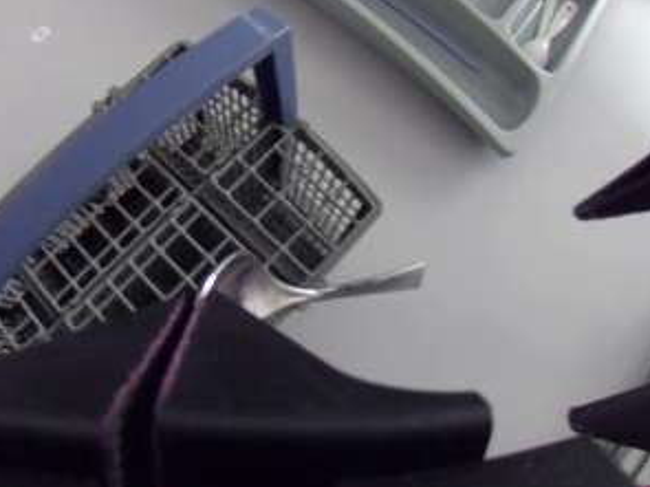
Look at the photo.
Depth of the point at (x=448, y=364) from the viewer (inches)?
14.1 in

how far between the point at (x=455, y=12) and the point at (x=446, y=285)
Use inches.
9.0 in

Of the point at (x=446, y=285) and the point at (x=172, y=115), which one is farther from the camera?
the point at (x=446, y=285)

